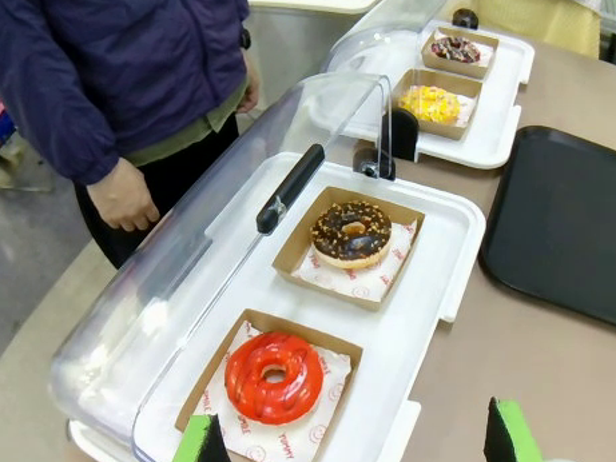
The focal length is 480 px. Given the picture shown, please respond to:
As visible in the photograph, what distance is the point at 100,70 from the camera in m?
0.604

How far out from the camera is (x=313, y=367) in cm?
43.3

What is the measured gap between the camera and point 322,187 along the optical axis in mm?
638

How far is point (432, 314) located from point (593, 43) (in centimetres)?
131.3

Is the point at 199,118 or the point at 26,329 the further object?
the point at 26,329

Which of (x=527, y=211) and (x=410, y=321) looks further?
(x=527, y=211)

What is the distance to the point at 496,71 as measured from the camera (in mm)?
838

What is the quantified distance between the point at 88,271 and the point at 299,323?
1601mm

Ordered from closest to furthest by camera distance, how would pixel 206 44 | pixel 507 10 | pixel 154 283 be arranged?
1. pixel 154 283
2. pixel 206 44
3. pixel 507 10

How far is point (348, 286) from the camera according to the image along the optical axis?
0.522 meters

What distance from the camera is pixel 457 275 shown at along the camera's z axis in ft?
1.667

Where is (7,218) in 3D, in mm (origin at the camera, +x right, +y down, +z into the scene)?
(-1509, -93, 2115)

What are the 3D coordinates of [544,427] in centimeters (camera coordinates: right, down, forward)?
(22.9, 18.6, 40.1)

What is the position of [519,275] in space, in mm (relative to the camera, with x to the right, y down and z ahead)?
(246, 49, 528)

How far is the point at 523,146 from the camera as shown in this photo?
0.692 m

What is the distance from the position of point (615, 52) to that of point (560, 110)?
1.345m

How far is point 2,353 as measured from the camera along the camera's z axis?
159.0 cm

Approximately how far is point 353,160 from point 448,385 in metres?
0.340

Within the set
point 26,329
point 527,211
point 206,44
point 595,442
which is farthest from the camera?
point 26,329

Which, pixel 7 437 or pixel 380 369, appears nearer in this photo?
pixel 380 369

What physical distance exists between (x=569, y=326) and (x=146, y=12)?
0.658 meters

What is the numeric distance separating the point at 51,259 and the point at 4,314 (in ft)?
1.040

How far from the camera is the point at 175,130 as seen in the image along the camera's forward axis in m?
0.726
